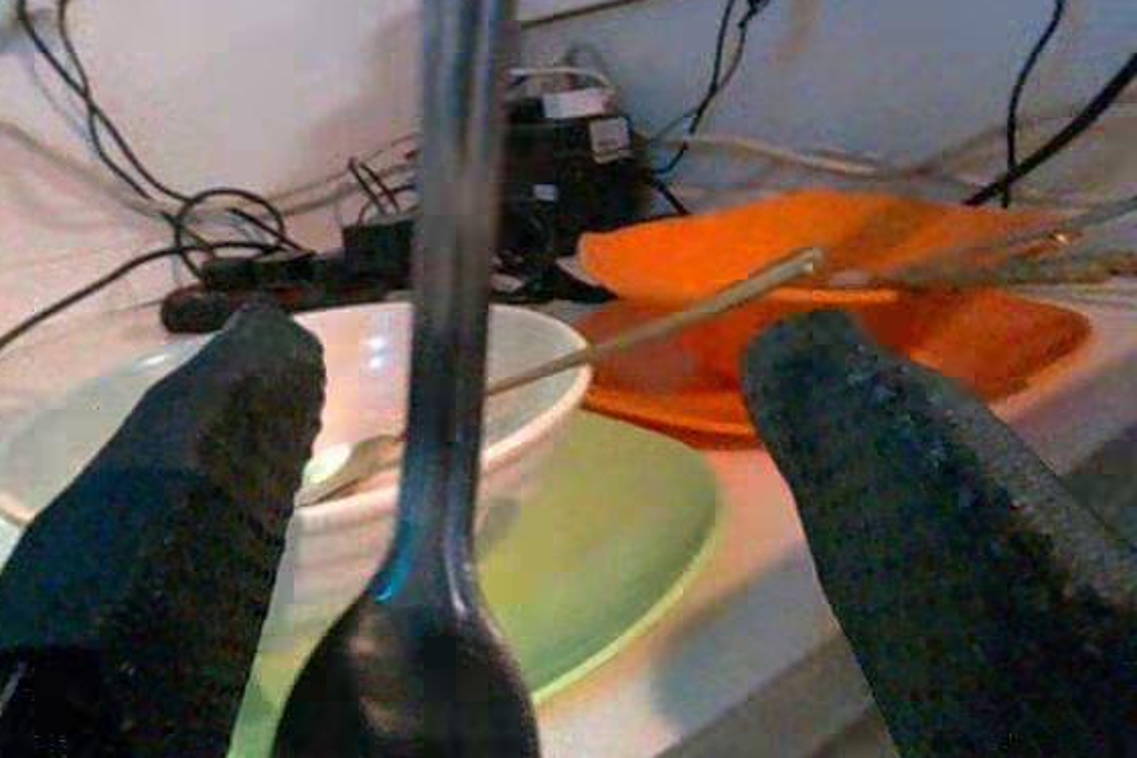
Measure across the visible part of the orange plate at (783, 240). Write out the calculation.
Physical size ≈ 18.0 cm
Endpoints: (594, 275), (967, 207)
Size in pixels = √((967 − 594)² + (275 − 207)²) = 379 px
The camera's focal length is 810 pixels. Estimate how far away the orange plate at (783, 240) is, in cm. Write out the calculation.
Depth = focal length × physical size ÷ size in pixels = 810 × 18.0 ÷ 379 = 38.5 cm
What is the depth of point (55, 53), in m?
0.650
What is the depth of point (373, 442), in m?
0.308
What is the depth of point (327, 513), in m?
0.159
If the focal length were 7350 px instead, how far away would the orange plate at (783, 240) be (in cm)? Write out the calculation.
Depth = focal length × physical size ÷ size in pixels = 7350 × 18.0 ÷ 379 = 349.1 cm
